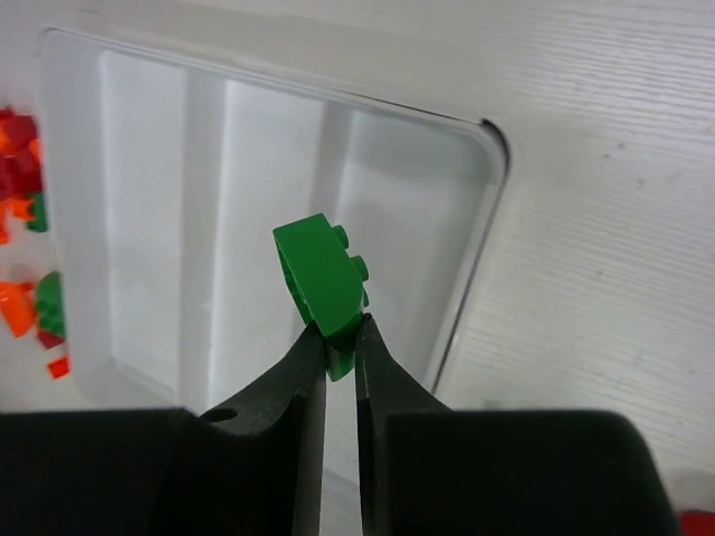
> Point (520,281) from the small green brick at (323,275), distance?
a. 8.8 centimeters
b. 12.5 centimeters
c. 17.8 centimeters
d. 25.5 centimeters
b.
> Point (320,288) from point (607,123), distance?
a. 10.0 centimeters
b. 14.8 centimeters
b.
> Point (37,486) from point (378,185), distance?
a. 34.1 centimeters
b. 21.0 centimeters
b.
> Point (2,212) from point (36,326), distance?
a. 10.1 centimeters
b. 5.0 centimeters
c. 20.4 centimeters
a.
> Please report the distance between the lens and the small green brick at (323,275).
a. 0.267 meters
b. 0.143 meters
b.
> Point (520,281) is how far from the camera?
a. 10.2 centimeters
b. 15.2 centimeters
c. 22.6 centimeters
c.
